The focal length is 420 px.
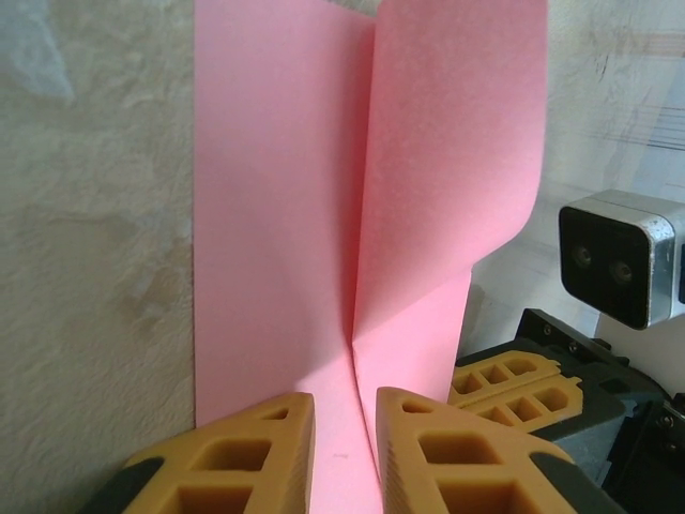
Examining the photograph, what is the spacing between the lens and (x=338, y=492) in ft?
0.426

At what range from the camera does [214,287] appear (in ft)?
0.218

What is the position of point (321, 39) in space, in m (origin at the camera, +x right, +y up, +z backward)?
(-0.003, 0.034, -0.066)

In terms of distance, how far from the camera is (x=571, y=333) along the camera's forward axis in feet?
0.593

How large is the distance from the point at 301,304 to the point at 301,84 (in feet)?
0.137

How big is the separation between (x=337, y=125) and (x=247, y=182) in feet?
0.070

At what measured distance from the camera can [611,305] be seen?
0.155m

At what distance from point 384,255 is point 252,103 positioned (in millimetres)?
41

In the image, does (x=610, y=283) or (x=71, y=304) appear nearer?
(x=71, y=304)

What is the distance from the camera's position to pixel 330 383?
104 mm

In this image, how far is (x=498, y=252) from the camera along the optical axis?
17.8 cm

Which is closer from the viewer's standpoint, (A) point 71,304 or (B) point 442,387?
(A) point 71,304

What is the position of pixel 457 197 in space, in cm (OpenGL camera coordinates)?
(2.4, 1.1, -8.3)

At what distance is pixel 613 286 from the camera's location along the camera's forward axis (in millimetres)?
151

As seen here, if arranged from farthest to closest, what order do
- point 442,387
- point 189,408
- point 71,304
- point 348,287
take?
point 442,387 > point 348,287 > point 189,408 > point 71,304

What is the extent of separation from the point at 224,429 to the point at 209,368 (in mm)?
12

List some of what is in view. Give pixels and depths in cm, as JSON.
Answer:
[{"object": "paper", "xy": [279, 214], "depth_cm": 7.2}]

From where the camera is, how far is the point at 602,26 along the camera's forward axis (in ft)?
0.607
